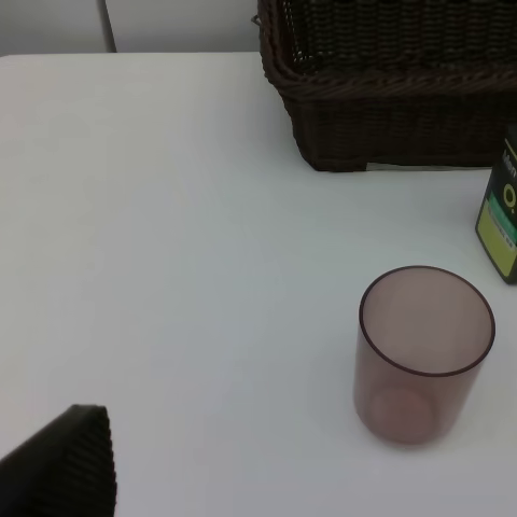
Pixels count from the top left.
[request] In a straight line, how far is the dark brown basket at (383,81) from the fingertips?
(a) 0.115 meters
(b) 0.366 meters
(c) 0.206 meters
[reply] (b)
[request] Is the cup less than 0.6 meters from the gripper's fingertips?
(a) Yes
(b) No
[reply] (a)
